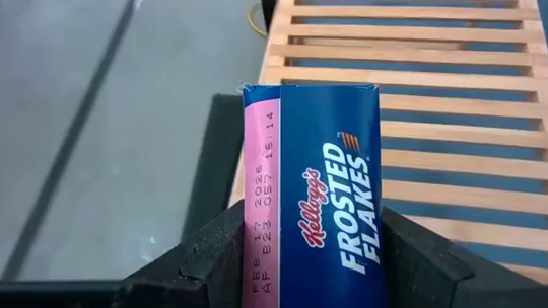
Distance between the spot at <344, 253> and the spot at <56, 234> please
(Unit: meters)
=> 1.58
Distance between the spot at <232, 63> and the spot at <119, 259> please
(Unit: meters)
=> 0.98
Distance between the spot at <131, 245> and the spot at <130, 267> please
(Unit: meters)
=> 0.08
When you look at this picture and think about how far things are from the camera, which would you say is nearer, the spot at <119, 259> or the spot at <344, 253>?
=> spot at <344, 253>
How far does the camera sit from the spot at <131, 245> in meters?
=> 1.28
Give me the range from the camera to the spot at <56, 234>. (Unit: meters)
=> 1.34
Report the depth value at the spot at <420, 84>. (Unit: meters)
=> 0.29
